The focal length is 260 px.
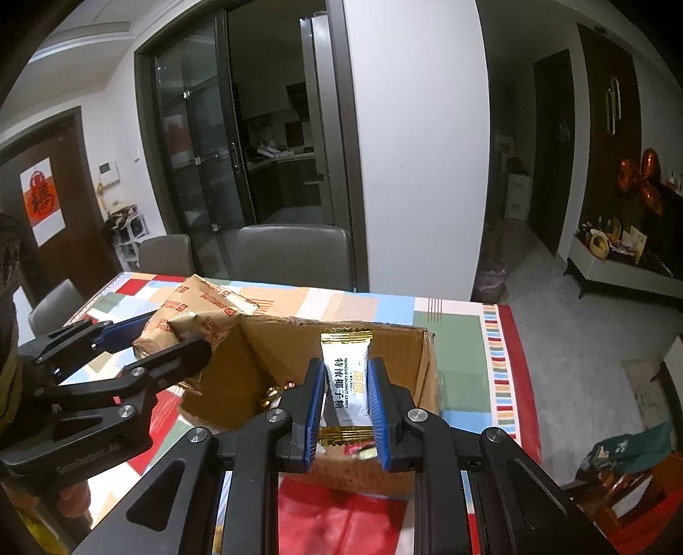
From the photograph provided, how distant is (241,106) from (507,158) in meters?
3.658

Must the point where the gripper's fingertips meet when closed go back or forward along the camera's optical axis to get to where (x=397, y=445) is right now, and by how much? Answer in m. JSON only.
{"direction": "back", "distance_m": 0.062}

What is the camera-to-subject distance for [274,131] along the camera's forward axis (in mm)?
3256

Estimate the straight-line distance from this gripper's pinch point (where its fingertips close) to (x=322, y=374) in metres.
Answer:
0.022

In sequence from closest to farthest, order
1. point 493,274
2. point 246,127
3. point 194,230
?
point 493,274, point 194,230, point 246,127

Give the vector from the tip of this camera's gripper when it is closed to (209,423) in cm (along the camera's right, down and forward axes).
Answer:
(-12.1, 7.8, 6.2)

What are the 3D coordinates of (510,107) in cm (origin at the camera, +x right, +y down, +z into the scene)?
(207.6, -234.3, 217.9)

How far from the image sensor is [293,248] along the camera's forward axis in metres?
0.669

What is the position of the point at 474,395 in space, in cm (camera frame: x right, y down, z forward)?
(19.5, 15.3, 34.1)

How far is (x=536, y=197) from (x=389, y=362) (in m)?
3.179

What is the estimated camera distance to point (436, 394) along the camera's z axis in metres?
0.198

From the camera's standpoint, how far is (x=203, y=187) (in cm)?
152.5

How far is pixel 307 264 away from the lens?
661 mm

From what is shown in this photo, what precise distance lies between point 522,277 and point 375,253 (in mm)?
1338

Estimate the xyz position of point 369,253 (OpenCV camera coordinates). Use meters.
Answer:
(0.133, -0.219, 1.401)

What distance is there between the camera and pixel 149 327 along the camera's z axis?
125 millimetres

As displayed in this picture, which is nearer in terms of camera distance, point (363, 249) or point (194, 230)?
point (363, 249)

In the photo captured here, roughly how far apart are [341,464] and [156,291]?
0.821 metres

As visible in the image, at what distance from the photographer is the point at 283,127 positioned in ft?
10.490

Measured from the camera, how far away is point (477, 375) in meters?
0.370

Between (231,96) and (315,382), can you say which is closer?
(315,382)

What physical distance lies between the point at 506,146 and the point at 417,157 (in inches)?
104.56

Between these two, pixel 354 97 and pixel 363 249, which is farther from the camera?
pixel 363 249

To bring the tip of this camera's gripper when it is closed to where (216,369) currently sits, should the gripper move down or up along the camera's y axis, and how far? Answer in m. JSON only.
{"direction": "down", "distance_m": 0.049}

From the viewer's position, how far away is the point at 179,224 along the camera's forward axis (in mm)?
1767

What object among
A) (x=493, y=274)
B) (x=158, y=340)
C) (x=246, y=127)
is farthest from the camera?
(x=246, y=127)

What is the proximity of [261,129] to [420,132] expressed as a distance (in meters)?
3.180
